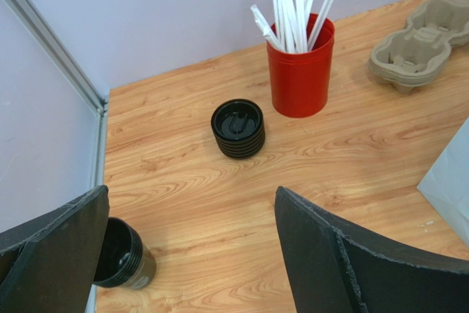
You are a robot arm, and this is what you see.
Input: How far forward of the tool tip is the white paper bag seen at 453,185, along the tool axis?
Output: 13.1 cm
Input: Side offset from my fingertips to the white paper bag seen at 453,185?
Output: right: 32.2 cm
